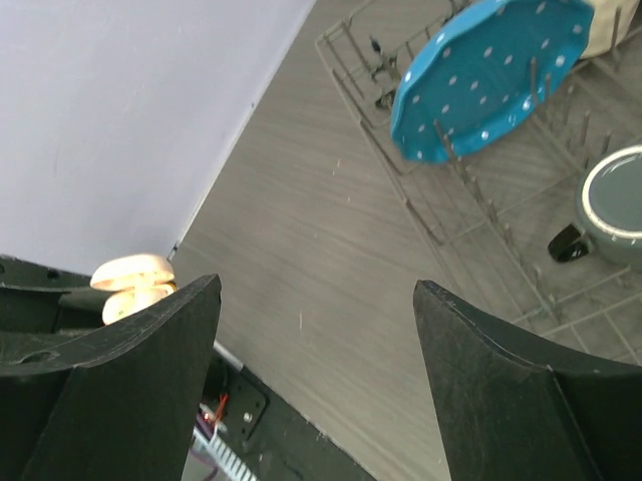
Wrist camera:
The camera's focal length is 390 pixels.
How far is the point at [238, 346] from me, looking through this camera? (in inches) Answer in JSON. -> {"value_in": 23.1}
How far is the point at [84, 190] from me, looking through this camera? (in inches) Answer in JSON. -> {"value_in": 25.4}
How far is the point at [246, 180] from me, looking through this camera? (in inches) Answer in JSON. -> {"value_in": 27.3}
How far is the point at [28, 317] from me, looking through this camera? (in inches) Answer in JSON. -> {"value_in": 10.0}
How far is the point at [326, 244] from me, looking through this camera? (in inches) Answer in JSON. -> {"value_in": 22.3}
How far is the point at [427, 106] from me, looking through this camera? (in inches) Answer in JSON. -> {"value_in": 14.6}
